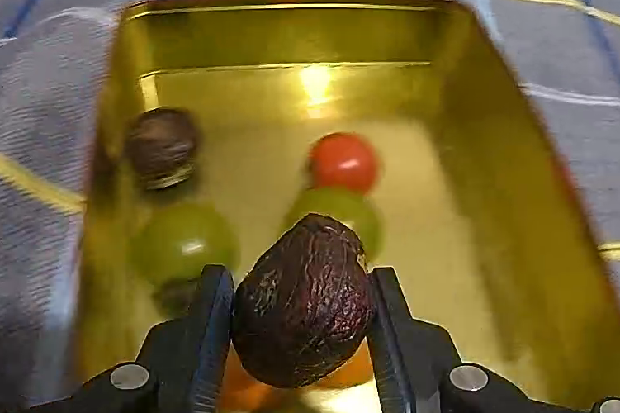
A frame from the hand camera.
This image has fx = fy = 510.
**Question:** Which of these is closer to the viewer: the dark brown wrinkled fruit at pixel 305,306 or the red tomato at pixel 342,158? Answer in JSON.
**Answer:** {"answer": "dark brown wrinkled fruit"}

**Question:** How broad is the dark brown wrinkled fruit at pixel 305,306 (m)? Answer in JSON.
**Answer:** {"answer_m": 0.037}

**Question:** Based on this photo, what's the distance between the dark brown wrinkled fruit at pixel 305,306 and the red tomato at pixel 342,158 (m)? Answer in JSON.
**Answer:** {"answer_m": 0.109}

